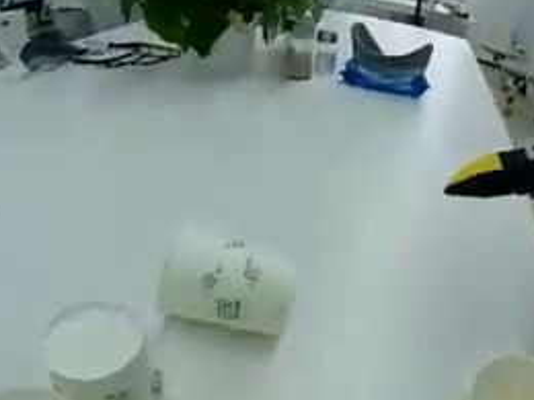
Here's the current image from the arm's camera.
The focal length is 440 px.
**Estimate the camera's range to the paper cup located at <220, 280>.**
Roughly 0.282 meters

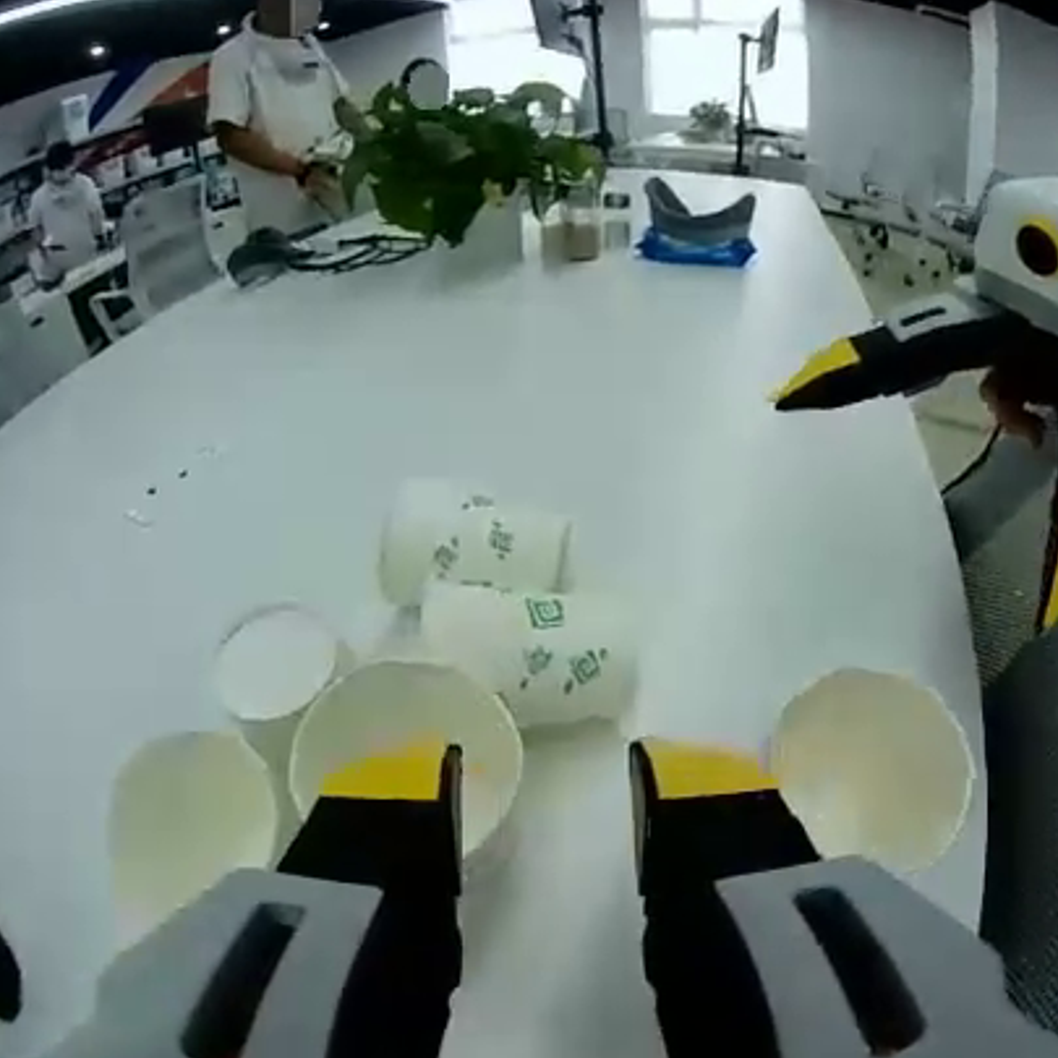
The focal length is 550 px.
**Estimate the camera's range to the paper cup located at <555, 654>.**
Roughly 0.202 meters

